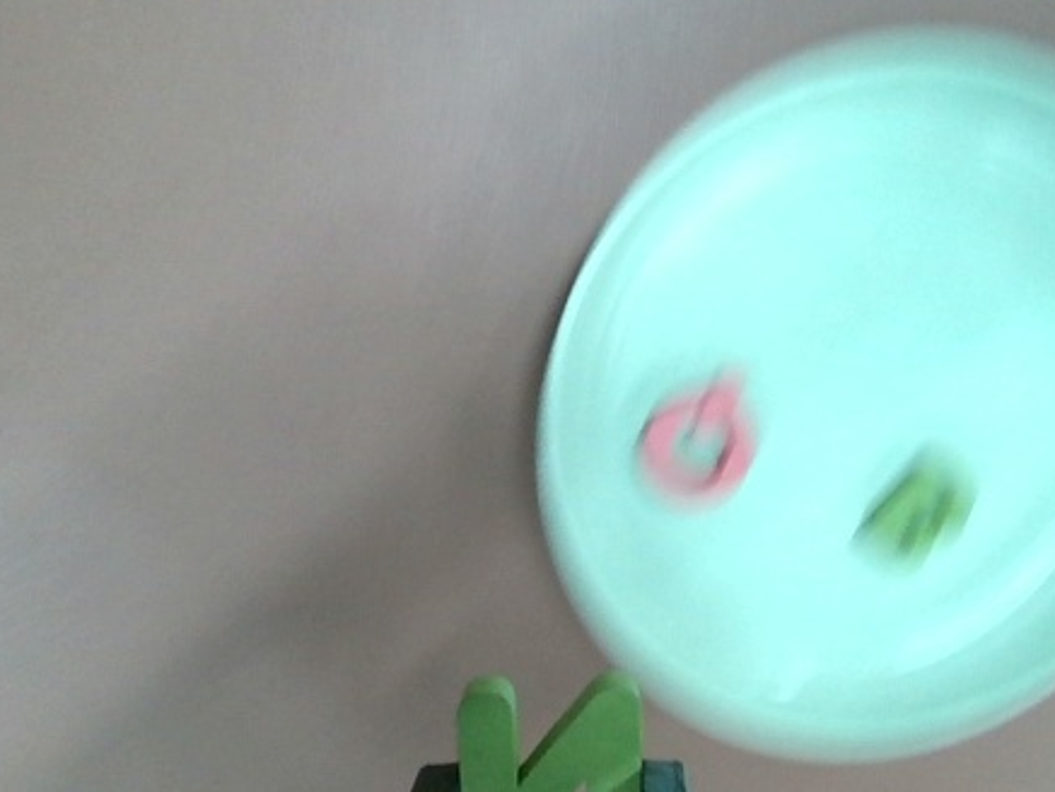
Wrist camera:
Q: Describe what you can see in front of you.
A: I see a mint green plate on a plain greyish-brown surface, partly cut off at the right edge of the view. On it are a small pinkish-red ring-like object and a small green object, both blurred. The green fingers of my gripper show at the bottom.
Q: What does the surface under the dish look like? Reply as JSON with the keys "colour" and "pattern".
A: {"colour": "greyish brown", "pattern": "plain"}
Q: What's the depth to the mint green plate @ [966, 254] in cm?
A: Around 27 centimetres.
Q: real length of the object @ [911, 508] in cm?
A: Around 3 centimetres.
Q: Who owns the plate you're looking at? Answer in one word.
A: Unknown
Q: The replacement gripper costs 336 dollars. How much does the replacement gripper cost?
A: The replacement gripper costs 336 dollars.
